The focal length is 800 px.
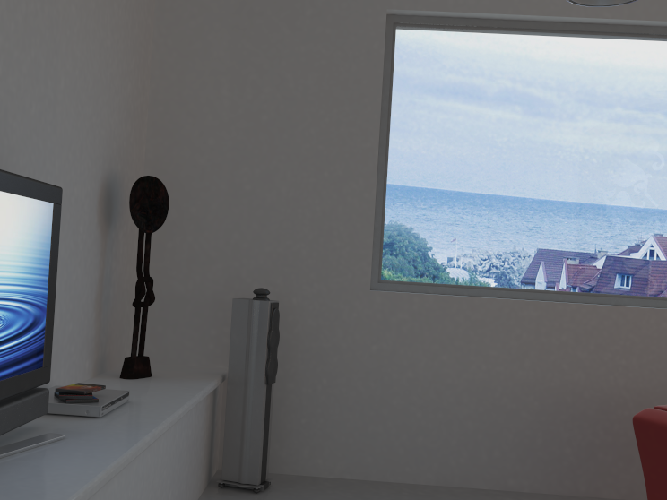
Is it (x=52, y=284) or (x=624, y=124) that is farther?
(x=624, y=124)

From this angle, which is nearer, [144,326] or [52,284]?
[52,284]

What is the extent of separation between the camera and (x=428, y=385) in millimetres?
5037

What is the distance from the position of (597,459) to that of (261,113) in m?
3.04

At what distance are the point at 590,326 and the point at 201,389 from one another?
248cm

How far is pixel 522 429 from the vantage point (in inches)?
198

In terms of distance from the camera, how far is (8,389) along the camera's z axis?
262 centimetres

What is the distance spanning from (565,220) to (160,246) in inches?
103

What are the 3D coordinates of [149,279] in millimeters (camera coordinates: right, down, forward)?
(-1026, 162, 4395)

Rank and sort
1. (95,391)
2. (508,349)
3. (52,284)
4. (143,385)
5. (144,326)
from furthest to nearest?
1. (508,349)
2. (144,326)
3. (143,385)
4. (95,391)
5. (52,284)

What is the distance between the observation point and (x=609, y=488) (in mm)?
4996

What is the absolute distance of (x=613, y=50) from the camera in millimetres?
5200

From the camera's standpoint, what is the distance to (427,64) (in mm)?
5219

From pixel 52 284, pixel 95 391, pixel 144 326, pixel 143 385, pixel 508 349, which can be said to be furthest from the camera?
pixel 508 349

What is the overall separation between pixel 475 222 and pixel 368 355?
3.63 ft

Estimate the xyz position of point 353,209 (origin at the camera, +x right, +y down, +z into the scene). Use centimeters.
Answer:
(13, -26, 507)

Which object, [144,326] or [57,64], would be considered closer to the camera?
[57,64]

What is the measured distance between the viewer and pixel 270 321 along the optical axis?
462 centimetres

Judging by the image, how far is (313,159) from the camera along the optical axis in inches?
200

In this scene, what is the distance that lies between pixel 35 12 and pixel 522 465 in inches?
149

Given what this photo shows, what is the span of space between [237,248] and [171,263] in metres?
0.43

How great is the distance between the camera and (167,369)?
4.79m

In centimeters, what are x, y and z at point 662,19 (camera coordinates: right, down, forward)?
(206, -145, 507)
